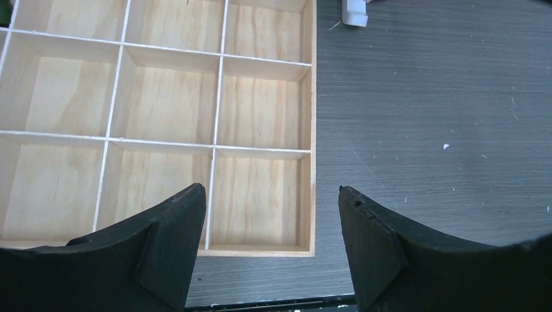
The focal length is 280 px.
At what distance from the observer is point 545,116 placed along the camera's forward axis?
44.4 centimetres

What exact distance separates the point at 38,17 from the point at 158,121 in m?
0.184

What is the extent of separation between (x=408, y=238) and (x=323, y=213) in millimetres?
287

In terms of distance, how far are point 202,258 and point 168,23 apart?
0.300m

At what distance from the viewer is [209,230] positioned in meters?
0.297

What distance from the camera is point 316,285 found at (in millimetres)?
341

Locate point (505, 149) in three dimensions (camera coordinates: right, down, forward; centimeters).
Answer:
(34.8, -1.2, 42.1)

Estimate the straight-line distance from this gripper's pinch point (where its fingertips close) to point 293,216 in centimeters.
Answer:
20.7

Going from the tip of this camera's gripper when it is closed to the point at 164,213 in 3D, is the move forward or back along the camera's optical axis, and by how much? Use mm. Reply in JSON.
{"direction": "back", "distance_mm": 48}

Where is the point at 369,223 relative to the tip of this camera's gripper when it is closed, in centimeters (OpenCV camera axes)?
(3.6, 0.6, -4.9)

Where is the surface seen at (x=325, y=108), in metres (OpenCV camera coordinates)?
(0.068, -0.067, 0.385)

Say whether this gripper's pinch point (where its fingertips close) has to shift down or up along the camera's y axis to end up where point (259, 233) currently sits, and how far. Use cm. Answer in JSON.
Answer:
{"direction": "down", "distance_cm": 7.3}

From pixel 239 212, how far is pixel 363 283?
241 millimetres

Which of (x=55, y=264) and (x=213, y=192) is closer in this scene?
(x=55, y=264)

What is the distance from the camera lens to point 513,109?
437 mm

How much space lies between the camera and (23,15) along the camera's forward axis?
1.013ft

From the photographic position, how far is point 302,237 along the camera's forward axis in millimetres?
329

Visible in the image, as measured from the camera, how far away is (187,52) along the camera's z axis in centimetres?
31.9

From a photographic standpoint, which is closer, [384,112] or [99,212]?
[99,212]

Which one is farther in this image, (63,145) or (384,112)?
(384,112)

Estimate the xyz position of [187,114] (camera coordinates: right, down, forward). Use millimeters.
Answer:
(-109, -55, 349)

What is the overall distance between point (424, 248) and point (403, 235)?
0.015 metres

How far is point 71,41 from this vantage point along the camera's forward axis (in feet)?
1.002

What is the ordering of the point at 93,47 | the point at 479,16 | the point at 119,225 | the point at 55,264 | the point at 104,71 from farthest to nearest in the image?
the point at 479,16
the point at 104,71
the point at 93,47
the point at 119,225
the point at 55,264

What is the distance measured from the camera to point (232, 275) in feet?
1.074

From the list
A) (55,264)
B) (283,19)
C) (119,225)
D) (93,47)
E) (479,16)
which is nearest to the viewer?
(55,264)

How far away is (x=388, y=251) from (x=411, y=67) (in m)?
0.409
